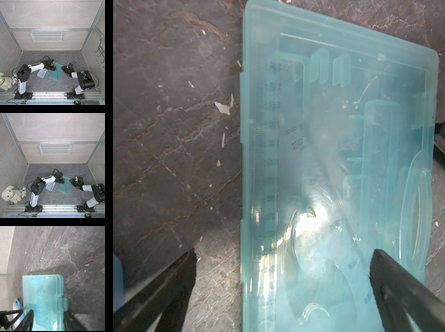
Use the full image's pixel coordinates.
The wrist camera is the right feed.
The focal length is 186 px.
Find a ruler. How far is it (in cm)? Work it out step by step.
Pixel: (271, 137)
Edge pixels: (249, 187), (277, 188)
Apparent size = √((277 − 249)² + (188 − 187)²) = 28 px
True size ≈ 1.8 cm
Distance = focal length × true size / apparent size = 186 × 1.8 / 28 = 12.0 cm
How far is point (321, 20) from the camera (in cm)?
12.3
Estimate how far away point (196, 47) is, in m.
0.10
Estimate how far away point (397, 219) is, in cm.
16.2
